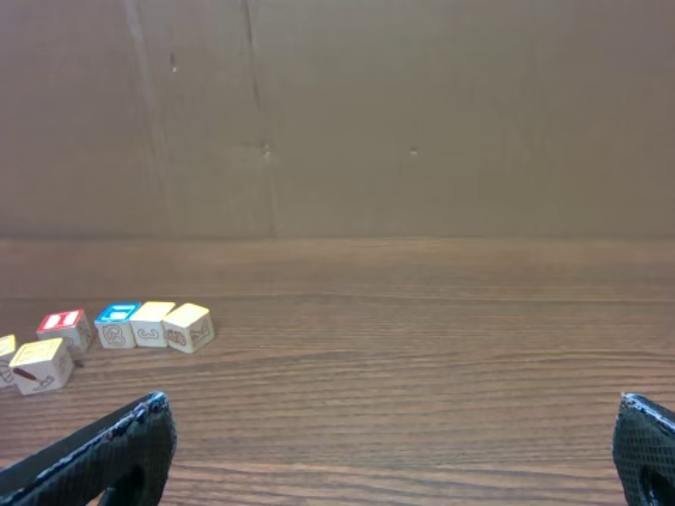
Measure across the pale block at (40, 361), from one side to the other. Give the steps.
True span ≈ 4.0 cm
Edges: (37, 341), (46, 389)
Span in pixels = sqrt((46 - 37)^2 + (389 - 341)^2) = 49 px
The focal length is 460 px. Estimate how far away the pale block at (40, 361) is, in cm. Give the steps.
Depth = focal length * true span / span in pixels = 460 * 4.0 / 49 = 37.6 cm
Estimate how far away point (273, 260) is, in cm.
57.3
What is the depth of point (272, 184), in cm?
60.5
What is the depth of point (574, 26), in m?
0.51
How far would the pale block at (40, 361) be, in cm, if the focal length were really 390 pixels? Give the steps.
Depth = focal length * true span / span in pixels = 390 * 4.0 / 49 = 31.8 cm
